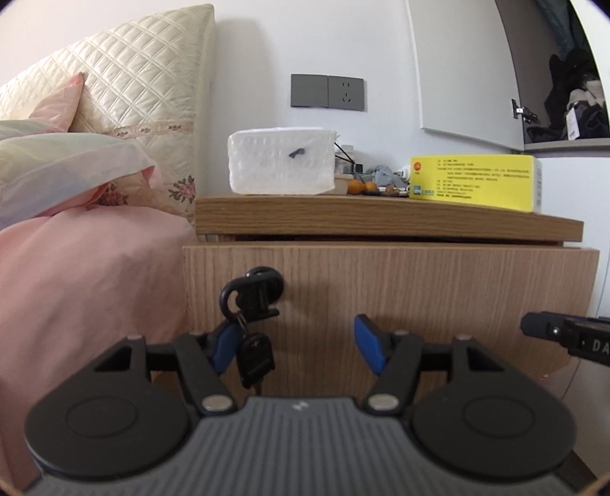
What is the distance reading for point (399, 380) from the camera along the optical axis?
70 millimetres

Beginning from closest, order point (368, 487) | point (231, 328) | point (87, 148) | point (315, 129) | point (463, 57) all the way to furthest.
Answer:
point (368, 487) < point (231, 328) < point (315, 129) < point (87, 148) < point (463, 57)

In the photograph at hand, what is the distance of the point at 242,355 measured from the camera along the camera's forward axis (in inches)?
5.11

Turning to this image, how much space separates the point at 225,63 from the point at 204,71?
0.10m

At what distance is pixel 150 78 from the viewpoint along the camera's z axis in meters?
0.42

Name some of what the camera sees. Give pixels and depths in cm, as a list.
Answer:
- white tissue pack [280,162]: 22.1 cm
- yellow box [472,181]: 24.3 cm

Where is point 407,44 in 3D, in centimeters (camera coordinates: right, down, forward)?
(27.0, -54.1, 54.3)

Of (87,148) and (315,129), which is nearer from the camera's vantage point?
(315,129)

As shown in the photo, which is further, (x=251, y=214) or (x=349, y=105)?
(x=349, y=105)

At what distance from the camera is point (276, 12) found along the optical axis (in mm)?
512

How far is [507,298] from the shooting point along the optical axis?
6.44 inches

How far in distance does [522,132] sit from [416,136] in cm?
36.5

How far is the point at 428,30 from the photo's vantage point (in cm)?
51.2

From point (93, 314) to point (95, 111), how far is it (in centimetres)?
50.3

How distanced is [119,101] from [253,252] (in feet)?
1.75

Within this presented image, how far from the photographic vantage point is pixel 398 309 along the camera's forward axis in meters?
0.16

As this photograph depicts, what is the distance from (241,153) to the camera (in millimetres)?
217

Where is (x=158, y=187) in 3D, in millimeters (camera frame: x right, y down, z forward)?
(-217, -100, 376)
